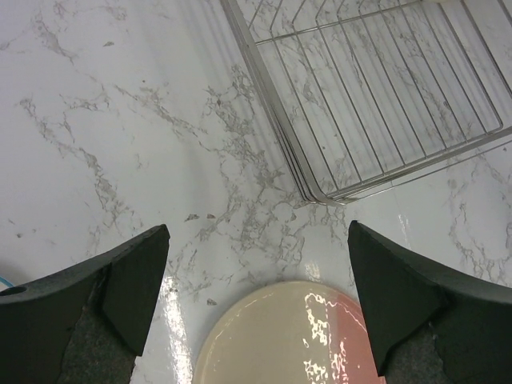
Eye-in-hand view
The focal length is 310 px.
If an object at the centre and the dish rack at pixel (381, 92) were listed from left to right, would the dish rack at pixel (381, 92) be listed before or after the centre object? After.
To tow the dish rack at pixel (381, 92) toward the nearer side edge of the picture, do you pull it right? Yes.
